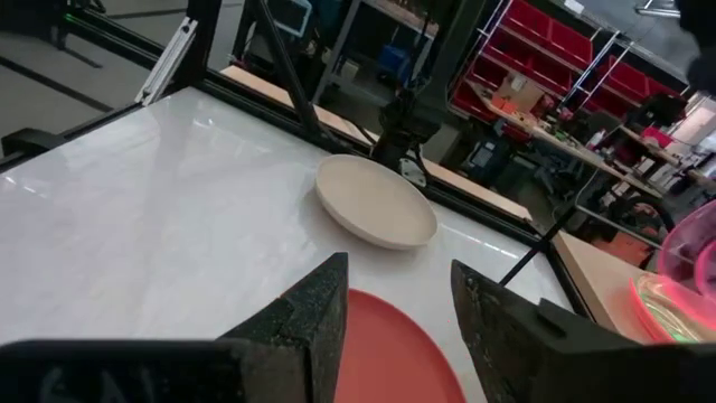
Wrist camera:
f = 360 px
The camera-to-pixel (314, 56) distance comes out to 2.6 m.
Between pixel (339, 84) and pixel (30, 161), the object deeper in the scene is pixel (339, 84).
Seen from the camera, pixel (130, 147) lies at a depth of 0.4 m.
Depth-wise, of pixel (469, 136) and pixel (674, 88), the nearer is pixel (469, 136).
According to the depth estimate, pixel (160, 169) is 0.4 m from the camera.
